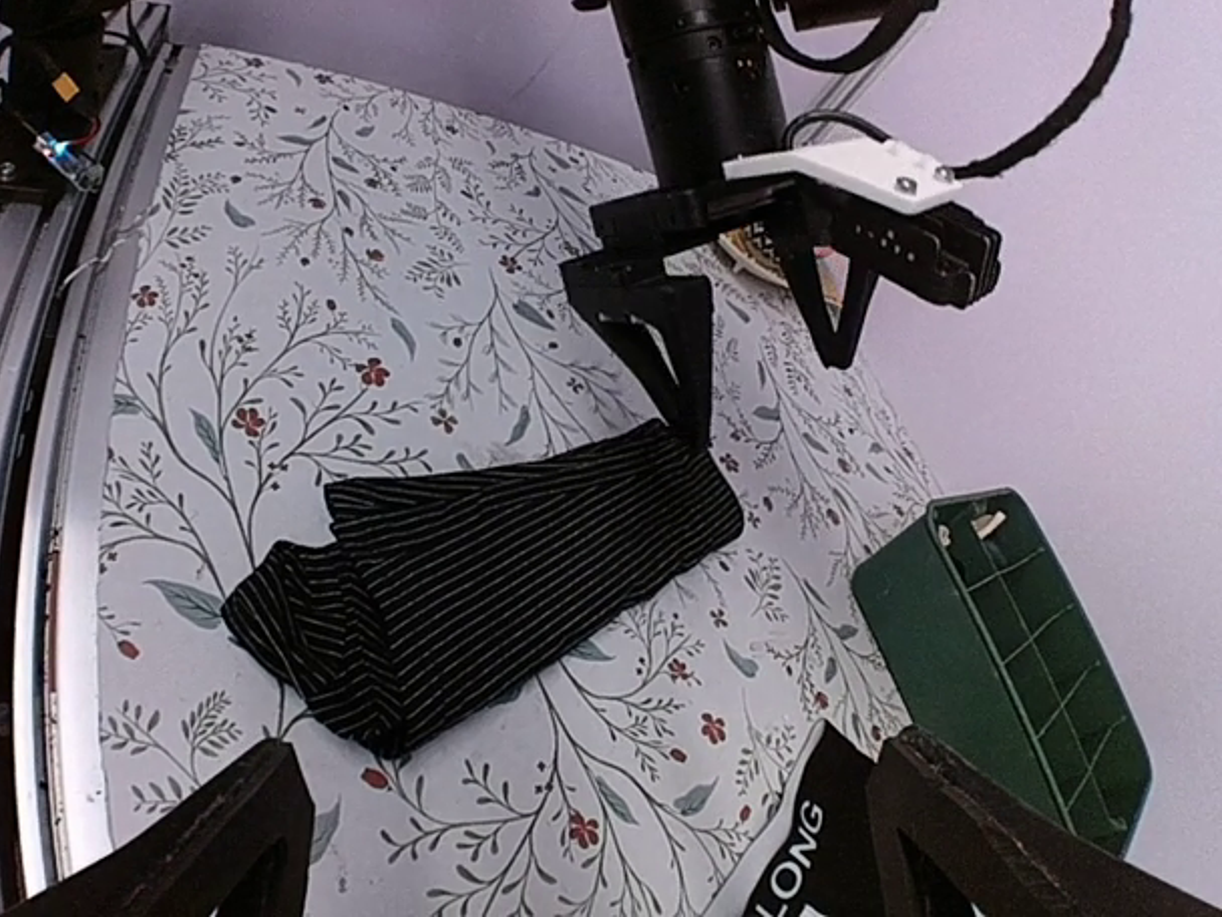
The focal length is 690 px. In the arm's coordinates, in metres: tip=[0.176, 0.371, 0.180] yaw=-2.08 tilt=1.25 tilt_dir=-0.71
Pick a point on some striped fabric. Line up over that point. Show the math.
Striped fabric: pixel (455, 584)
Going straight down, the gripper lands at: (350, 866)
Error right in the image ≈ 0.026 m
Error up in the image ≈ 0.122 m
Image right, in the arm's axes = (cos(yaw), sin(yaw)) = (cos(-2.08), sin(-2.08)) = (-0.487, -0.873)
Image up, in the arm's axes = (-sin(yaw), cos(yaw)) = (0.873, -0.487)
Move = error right · image right + error up · image up = 0.026 · (-0.487, -0.873) + 0.122 · (0.873, -0.487) = (0.094, -0.082) m
Target = tip + move = (0.176, 0.371) + (0.094, -0.082) = (0.270, 0.289) m
Length of the move = √(0.094² + (-0.082)²) = 0.125 m
Lined up to begin with (within 0.02 m)? 0.125 ≥ 0.02, so no
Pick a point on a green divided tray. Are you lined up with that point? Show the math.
Green divided tray: pixel (987, 640)
Going straight down, the gripper lands at: (350, 866)
Error right in the image ≈ 0.340 m
Error up in the image ≈ 0.122 m
Image right, in the arm's axes = (cos(yaw), sin(yaw)) = (cos(-2.08), sin(-2.08)) = (-0.487, -0.873)
Image up, in the arm's axes = (-sin(yaw), cos(yaw)) = (0.873, -0.487)
Move = error right · image right + error up · image up = 0.340 · (-0.487, -0.873) + 0.122 · (0.873, -0.487) = (-0.059, -0.356) m
Target = tip + move = (0.176, 0.371) + (-0.059, -0.356) = (0.117, 0.015) m
Length of the move = √((-0.059)² + (-0.356)²) = 0.361 m
Lined up (within 0.02 m)? 0.361 ≥ 0.02, so no
